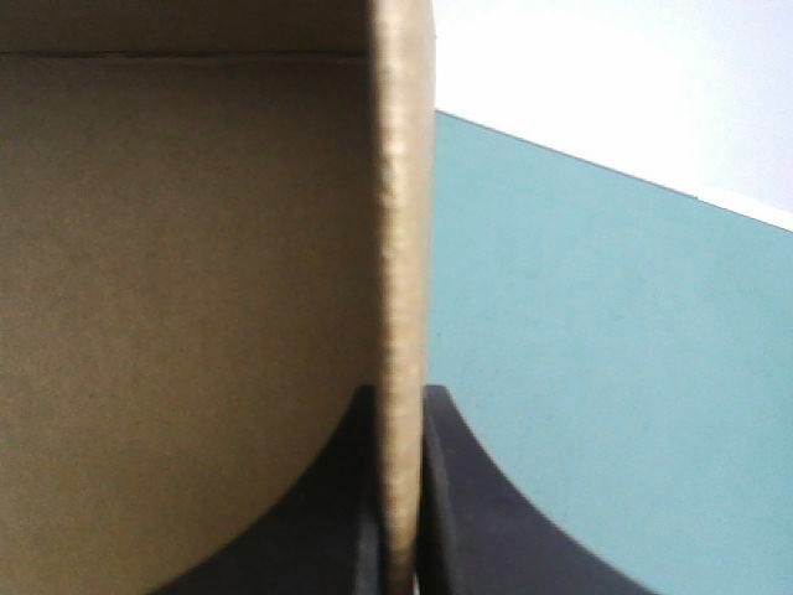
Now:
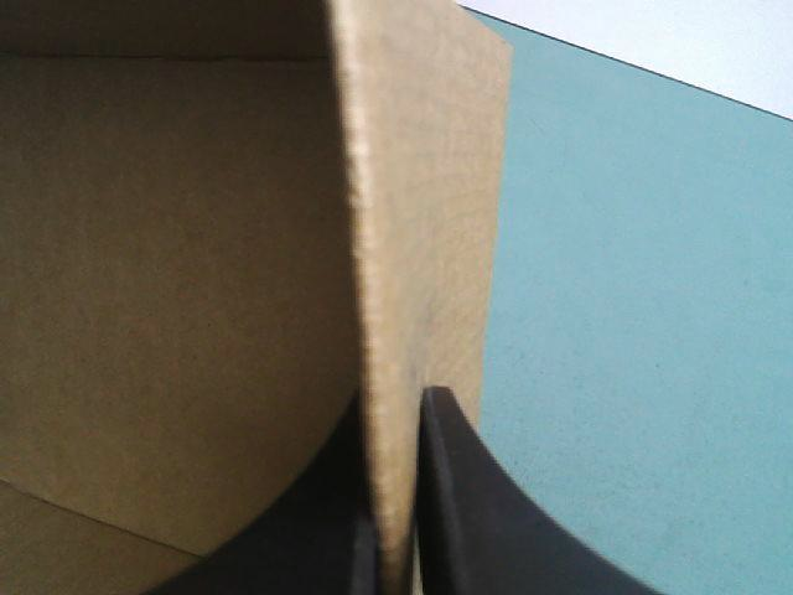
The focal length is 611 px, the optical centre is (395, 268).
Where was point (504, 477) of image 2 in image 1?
on the gripper
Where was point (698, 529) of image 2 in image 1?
hidden
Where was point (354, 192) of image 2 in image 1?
moved
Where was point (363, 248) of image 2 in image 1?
moved
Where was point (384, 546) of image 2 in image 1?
on the gripper
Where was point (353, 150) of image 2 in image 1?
moved
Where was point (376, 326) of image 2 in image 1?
moved
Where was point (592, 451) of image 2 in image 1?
hidden
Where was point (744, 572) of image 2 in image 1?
hidden
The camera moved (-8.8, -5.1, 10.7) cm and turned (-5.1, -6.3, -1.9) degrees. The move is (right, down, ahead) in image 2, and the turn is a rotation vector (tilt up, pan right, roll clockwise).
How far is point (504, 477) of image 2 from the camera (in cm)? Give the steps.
Same point in image 1: it moves with the camera, so can't triangulate
Estimated depth ≈ 8.6 cm
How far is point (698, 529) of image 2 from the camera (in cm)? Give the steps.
Same point in image 1: hidden, so can't triangulate
Estimated depth ≈ 34.9 cm
